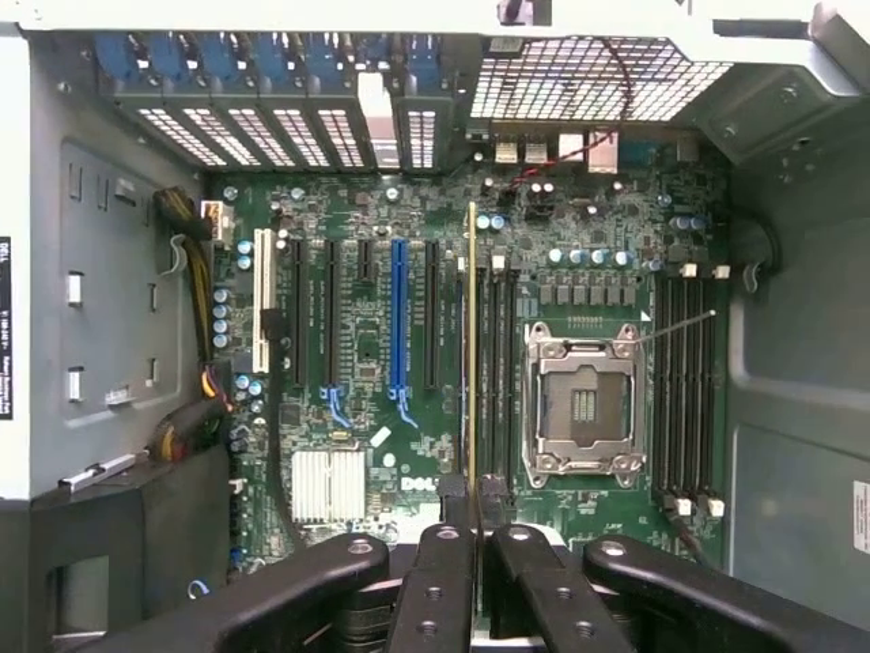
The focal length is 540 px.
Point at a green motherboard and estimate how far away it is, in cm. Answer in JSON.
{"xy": [587, 257], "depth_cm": 33.4}
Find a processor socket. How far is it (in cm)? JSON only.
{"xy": [581, 384], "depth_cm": 33.3}
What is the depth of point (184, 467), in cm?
25.6
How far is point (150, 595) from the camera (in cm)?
22.2
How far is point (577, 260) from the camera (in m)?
0.327
